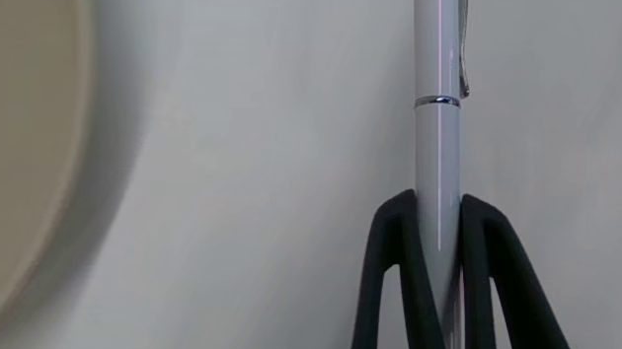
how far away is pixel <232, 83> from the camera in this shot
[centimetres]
19.7
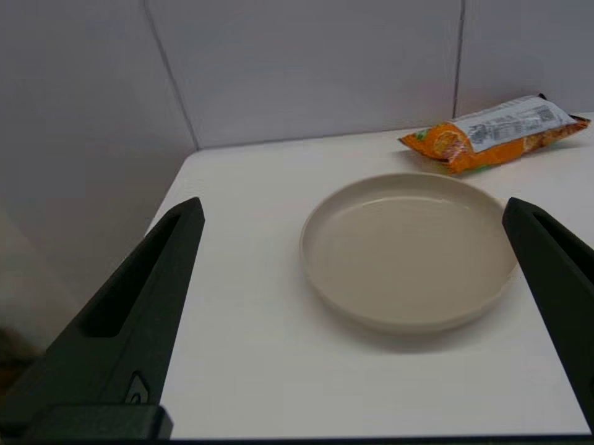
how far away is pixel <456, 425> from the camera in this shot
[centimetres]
26.9
